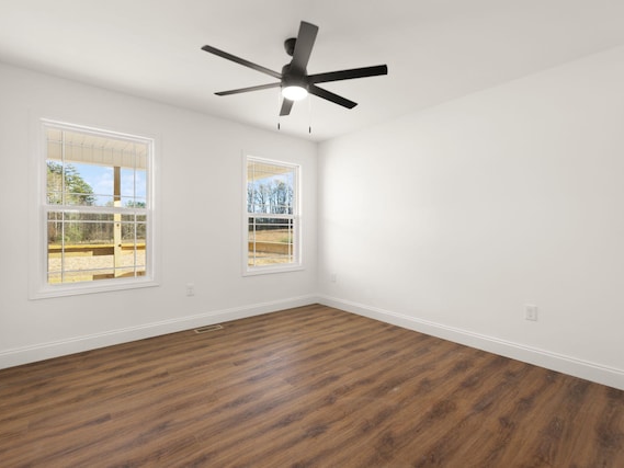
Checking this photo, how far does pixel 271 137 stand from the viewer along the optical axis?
461cm

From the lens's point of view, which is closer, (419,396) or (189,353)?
(419,396)

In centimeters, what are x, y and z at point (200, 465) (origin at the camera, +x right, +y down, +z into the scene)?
(-57, 119, 169)

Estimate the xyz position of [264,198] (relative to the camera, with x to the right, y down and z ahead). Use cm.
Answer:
(-67, -51, 470)

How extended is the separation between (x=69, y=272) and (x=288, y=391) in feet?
8.19

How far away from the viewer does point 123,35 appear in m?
2.44

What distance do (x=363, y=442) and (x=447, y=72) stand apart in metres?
2.98

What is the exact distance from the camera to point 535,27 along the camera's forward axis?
2.20m

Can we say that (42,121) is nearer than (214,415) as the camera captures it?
No

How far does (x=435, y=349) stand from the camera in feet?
10.4

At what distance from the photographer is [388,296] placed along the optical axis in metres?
4.08

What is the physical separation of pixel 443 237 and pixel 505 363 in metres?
1.34

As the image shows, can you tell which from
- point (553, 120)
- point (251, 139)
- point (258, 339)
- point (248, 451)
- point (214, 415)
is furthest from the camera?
point (251, 139)

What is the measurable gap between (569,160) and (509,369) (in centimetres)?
183

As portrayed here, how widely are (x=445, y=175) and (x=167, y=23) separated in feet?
9.36

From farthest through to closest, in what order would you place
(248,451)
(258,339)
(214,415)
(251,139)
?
(251,139)
(258,339)
(214,415)
(248,451)

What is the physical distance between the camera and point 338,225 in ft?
15.8

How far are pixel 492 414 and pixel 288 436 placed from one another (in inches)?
52.2

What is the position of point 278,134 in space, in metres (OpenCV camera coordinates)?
(-0.48, -1.43, 4.67)

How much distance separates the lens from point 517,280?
2.92 m

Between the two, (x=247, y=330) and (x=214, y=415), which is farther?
(x=247, y=330)

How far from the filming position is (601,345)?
2.45m

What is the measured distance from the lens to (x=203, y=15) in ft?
7.30
